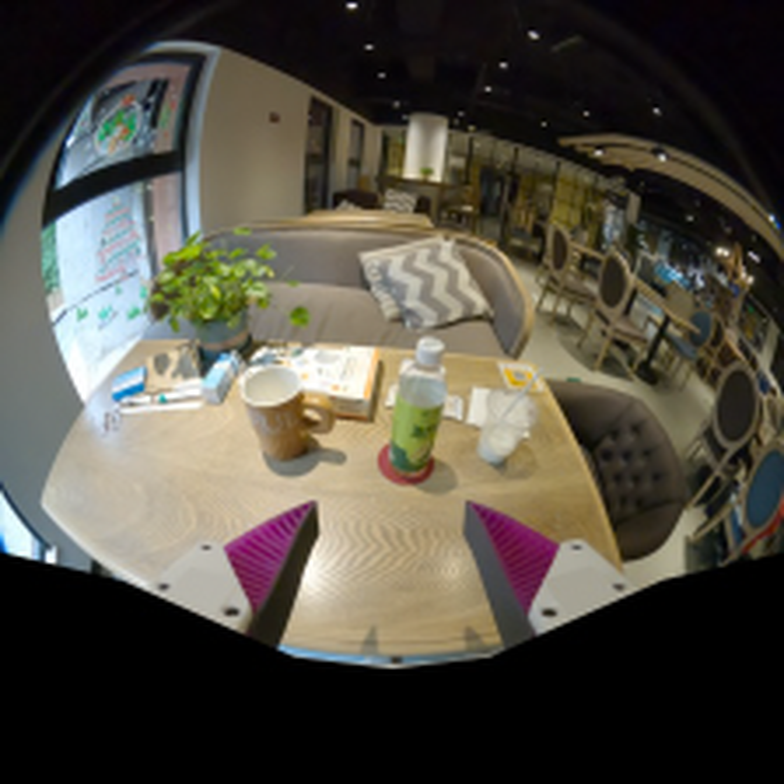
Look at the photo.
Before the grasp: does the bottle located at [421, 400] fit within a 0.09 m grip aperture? yes
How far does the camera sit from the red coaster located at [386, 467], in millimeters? Close to 470 mm.
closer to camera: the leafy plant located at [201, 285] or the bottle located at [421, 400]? Looks like the bottle.
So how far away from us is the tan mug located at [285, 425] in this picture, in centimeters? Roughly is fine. It's about 40 cm away.
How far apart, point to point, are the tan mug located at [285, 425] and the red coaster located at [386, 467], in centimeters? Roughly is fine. Roughly 17 cm.
